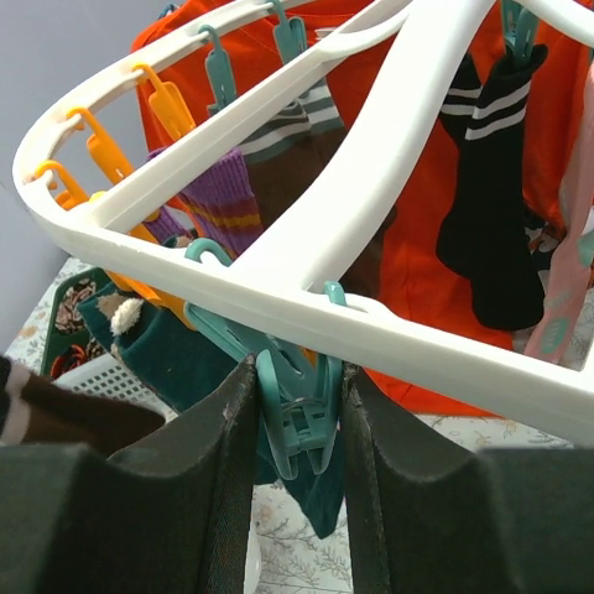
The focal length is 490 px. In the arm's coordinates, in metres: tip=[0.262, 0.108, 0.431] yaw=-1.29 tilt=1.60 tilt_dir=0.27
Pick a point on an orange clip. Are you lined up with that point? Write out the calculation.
Orange clip: pixel (173, 120)
Where the gripper would land if it went straight down: (300, 365)
Gap right in the picture: about -0.083 m
Gap up in the picture: about 0.193 m
Picture right, in the arm's axes = (cos(yaw), sin(yaw)) = (cos(-1.29), sin(-1.29)) = (0.277, -0.961)
Picture up, in the arm's axes = (-sin(yaw), cos(yaw)) = (0.961, 0.277)
Move = gap right * picture right + gap up * picture up = -0.083 * (0.277, -0.961) + 0.193 * (0.961, 0.277) = (0.162, 0.133) m
New position = tip + move = (0.262, 0.108) + (0.162, 0.133) = (0.424, 0.241) m
Distance to move = sqrt(0.162^2 + 0.133^2) = 0.210 m
Lined up (within 0.02 m)? 0.210 >= 0.02, so no
